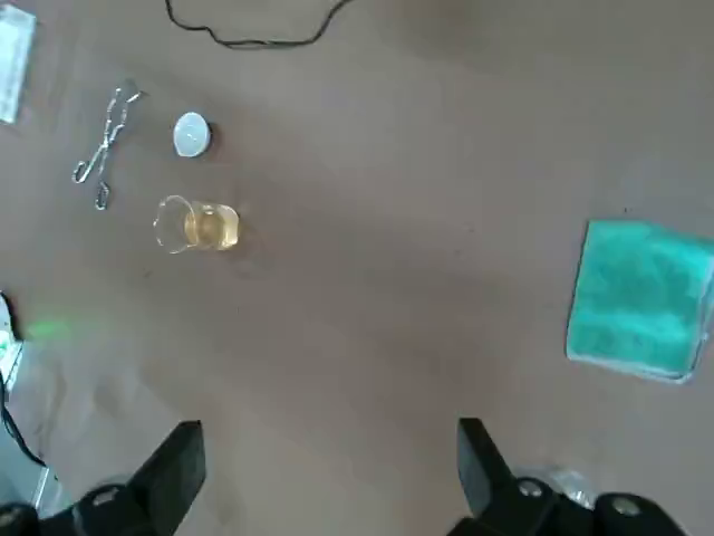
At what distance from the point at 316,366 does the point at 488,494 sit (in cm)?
51.7

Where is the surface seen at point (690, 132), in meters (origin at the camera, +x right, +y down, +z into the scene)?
(0.317, -0.132, 0.410)

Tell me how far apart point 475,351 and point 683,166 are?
0.279m

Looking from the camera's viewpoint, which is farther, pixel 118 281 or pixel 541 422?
pixel 118 281

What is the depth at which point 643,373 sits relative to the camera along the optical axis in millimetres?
437

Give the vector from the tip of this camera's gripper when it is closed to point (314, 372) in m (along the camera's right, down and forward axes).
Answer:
(-0.054, 0.090, 0.454)

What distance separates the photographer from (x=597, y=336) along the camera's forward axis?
1.460ft

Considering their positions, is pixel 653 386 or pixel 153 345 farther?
pixel 153 345

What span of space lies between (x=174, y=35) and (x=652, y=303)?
0.767 metres

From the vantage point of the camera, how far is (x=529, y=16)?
0.467 m

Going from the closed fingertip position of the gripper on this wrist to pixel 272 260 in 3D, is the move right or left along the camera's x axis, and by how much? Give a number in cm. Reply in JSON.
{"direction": "left", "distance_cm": 11.7}

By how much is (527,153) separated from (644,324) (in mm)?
213

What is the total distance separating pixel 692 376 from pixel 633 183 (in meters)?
0.198

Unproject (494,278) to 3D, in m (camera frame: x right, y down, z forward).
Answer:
(0.157, 0.010, 0.497)

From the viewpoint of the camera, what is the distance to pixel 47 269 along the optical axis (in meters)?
0.878

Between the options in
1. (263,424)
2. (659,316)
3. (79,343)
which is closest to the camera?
(659,316)

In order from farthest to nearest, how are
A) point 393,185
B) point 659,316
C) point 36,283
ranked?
point 36,283 > point 393,185 > point 659,316

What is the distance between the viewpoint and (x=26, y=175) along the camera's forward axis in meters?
0.895

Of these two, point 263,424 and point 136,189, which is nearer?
point 263,424

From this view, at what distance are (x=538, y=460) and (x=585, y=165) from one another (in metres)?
0.328

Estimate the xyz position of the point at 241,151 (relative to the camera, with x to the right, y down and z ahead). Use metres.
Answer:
(-0.175, -0.178, 0.646)

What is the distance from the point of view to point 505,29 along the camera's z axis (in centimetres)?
47.8

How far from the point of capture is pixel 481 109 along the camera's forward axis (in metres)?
0.494

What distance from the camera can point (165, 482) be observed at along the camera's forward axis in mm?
111

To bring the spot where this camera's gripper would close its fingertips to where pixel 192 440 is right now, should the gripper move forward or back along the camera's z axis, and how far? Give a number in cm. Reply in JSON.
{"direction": "back", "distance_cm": 2.7}

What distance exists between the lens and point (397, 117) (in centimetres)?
53.9

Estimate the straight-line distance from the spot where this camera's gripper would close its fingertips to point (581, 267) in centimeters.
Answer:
38.3
